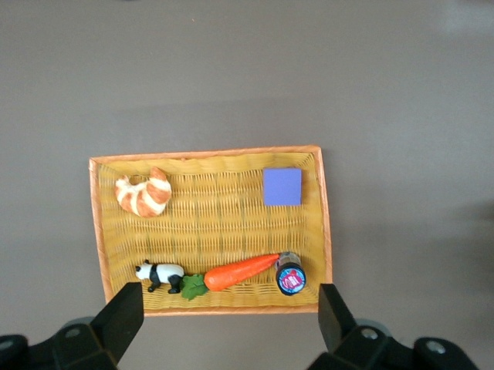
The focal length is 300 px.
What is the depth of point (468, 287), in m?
0.560
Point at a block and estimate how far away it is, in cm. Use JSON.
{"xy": [282, 181], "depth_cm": 49.2}
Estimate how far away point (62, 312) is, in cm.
59.2
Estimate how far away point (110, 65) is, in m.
0.559
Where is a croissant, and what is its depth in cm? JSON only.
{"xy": [147, 198], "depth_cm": 51.8}
